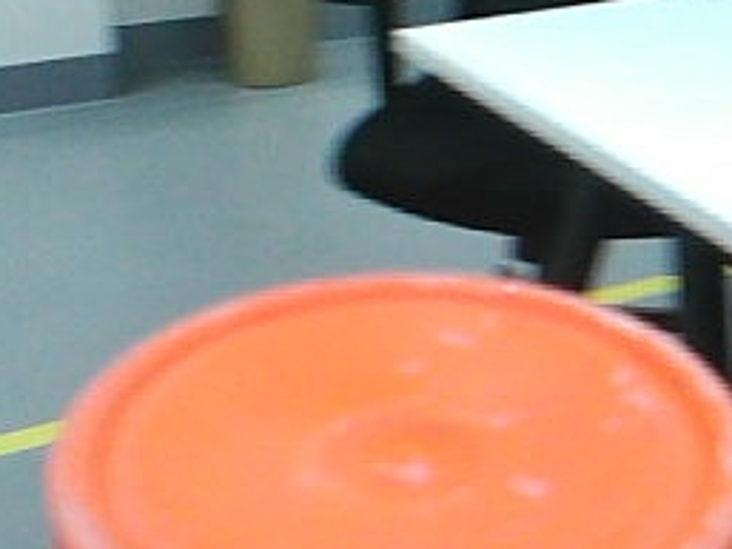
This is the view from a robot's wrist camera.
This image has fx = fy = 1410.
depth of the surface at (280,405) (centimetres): 9
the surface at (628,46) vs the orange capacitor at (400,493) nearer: orange capacitor at (400,493)
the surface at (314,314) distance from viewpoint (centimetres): 10
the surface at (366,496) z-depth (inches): 4
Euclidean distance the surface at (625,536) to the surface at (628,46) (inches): 51
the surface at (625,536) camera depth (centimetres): 11
